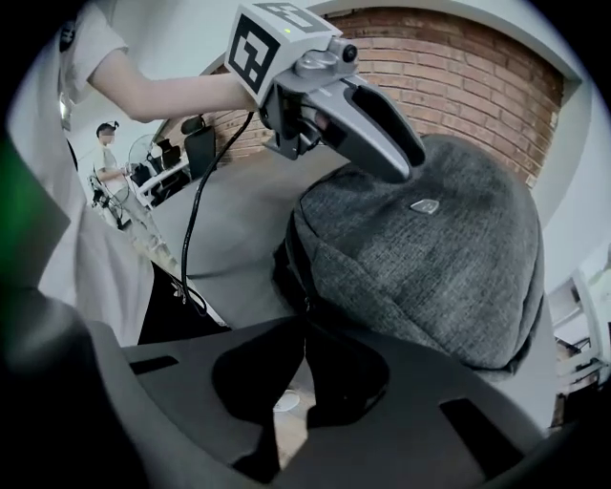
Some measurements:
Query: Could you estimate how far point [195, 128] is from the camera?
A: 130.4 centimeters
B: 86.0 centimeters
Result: B
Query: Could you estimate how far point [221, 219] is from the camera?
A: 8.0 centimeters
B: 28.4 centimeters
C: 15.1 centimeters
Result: B
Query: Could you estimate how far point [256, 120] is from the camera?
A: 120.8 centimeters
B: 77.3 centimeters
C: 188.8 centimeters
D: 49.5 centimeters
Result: B
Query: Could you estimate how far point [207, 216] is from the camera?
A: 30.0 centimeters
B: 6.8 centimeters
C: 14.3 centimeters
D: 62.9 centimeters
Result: A
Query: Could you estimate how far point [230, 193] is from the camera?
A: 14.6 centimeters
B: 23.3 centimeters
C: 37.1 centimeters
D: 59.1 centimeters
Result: C
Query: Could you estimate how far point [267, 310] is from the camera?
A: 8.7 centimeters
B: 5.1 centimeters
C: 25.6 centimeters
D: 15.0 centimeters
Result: D
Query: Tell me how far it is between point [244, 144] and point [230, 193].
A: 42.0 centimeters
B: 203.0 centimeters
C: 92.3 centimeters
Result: C
